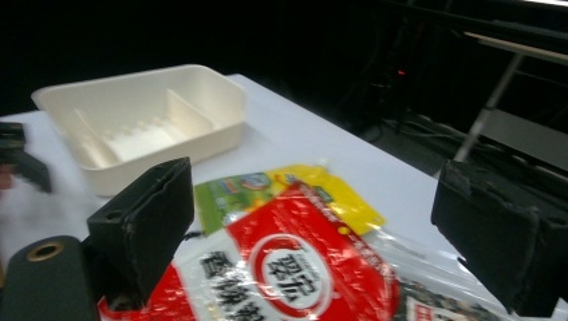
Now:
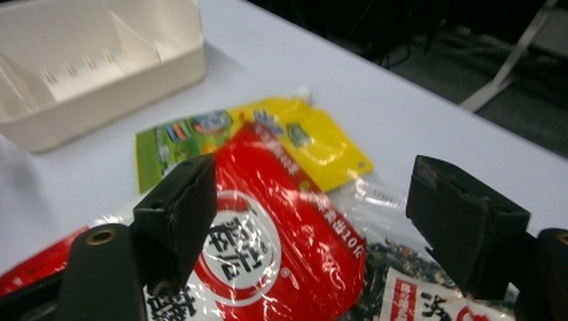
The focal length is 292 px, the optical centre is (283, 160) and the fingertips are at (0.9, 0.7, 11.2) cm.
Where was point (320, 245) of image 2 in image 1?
[361, 274]
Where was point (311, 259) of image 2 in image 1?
[355, 285]
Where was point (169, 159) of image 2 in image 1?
[225, 208]
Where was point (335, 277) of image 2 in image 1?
[376, 298]
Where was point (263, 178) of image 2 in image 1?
[308, 224]
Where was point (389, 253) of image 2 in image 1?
[405, 286]
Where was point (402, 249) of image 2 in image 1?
[414, 284]
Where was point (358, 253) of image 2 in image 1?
[392, 280]
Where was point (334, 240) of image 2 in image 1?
[371, 270]
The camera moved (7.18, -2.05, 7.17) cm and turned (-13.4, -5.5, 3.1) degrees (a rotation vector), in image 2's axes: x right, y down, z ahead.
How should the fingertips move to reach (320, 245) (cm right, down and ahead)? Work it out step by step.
In image 1: (361, 274)
Lens distortion: small
Without the rotation = (361, 274) rotated by (13.4, 5.5, -3.1) degrees = (391, 198)
Parallax in x = 391 − 320 = 71 px
Pixels from centre = 391 − 283 = 108 px
Depth = (focal length × move right − pixels from centre × move ahead) ÷ parallax = (292 × 7.18 − 108 × 7.17) ÷ 71 = (2096.56 − 774.36) ÷ 71 = 1322.2 ÷ 71 = 18.6 cm
Right of the camera = (x − centre x) × depth ÷ focal length = (320 − 283) × 18.6 ÷ 292 = 2.4 cm
Down from the camera = (y − centre y) × depth ÷ focal length = (245 − 160) × 18.6 ÷ 292 = 5.4 cm
Offset = (right, down, depth) − fingertips = (2.4, 5.4, 18.6) − (0.9, 0.7, 11.2) = (1.5, 4.7, 7.4) cm
Between the fingers? no
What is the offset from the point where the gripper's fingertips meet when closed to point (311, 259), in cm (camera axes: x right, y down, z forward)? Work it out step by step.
In image 1: (355, 285)
Lens distortion: small
Without the rotation = (355, 285) rotated by (13.4, 5.5, -3.1) degrees = (384, 208)
Parallax in x = 384 − 311 = 73 px
Pixels from centre = 384 − 283 = 101 px
Depth = (focal length × move right − pixels from centre × move ahead) ÷ parallax = (292 × 7.18 − 101 × 7.17) ÷ 73 = (2096.56 − 724.17) ÷ 73 = 1372.39 ÷ 73 = 18.8 cm
Right of the camera = (x − centre x) × depth ÷ focal length = (311 − 283) × 18.8 ÷ 292 = 1.8 cm
Down from the camera = (y − centre y) × depth ÷ focal length = (259 − 160) × 18.8 ÷ 292 = 6.4 cm
Offset = (right, down, depth) − fingertips = (1.8, 6.4, 18.8) − (0.9, 0.7, 11.2) = (0.9, 5.7, 7.6) cm
Between the fingers? no
